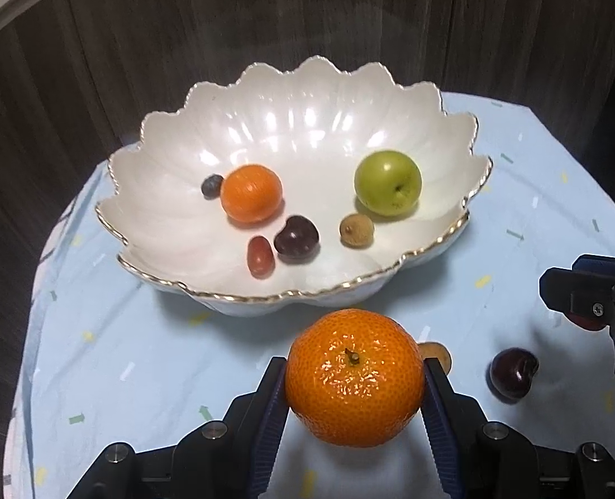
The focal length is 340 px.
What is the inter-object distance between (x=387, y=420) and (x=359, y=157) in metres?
0.257

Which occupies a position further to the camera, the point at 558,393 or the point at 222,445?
the point at 558,393

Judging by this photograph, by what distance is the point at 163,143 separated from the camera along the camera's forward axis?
0.282 meters

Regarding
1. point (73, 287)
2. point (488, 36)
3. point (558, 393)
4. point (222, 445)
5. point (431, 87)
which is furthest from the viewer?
point (488, 36)

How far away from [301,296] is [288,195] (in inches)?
5.58

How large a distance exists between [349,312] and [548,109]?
2.442 ft

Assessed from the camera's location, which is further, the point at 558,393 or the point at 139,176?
the point at 139,176

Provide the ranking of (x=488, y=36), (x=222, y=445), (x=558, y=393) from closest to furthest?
1. (x=222, y=445)
2. (x=558, y=393)
3. (x=488, y=36)

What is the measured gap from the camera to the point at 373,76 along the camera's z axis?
302mm

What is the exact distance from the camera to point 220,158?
1.024 ft

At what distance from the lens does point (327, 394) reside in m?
0.090

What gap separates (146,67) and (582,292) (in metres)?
0.591

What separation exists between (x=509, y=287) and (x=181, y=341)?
22.2cm

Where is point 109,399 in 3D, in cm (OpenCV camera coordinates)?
(-13.1, 9.2, 18.0)

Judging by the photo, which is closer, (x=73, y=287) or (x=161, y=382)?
(x=161, y=382)

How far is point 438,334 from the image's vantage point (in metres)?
0.192

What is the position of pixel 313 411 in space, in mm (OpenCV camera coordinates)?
(1, 47, 92)

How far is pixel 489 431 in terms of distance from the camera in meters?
0.065

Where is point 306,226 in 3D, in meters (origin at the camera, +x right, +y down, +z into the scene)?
(0.000, -0.015, 0.224)

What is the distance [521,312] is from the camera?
0.192 metres

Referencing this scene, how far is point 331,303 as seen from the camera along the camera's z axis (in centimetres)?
16.9

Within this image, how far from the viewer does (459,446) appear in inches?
2.56

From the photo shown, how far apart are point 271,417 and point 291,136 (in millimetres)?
289
